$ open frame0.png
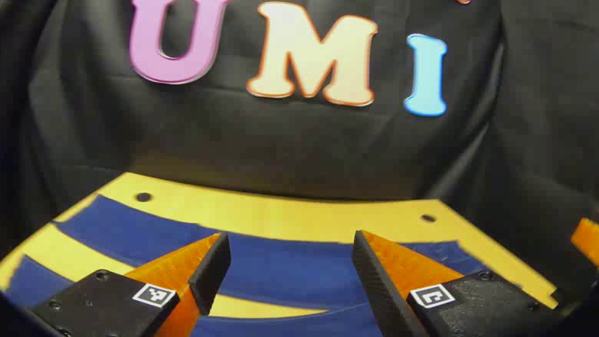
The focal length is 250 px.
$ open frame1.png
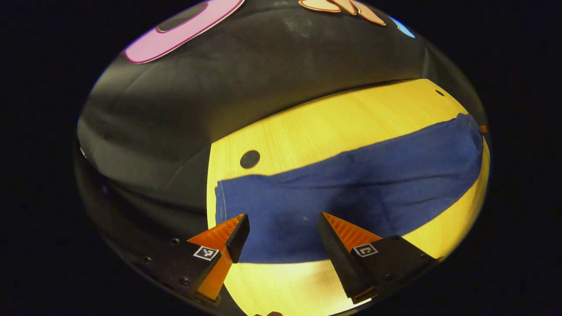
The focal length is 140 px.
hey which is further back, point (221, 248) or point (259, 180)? point (259, 180)
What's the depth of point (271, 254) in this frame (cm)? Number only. 18.1
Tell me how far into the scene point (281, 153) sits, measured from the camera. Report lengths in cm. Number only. 28.8
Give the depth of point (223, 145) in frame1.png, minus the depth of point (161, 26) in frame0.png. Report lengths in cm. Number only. -7.7
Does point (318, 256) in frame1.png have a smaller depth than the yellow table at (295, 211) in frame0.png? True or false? True.
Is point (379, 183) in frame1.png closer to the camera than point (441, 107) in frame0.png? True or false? True.
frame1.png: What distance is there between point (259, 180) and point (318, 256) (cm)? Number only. 19.2
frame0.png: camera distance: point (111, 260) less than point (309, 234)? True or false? True.
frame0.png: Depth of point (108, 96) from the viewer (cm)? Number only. 49.6
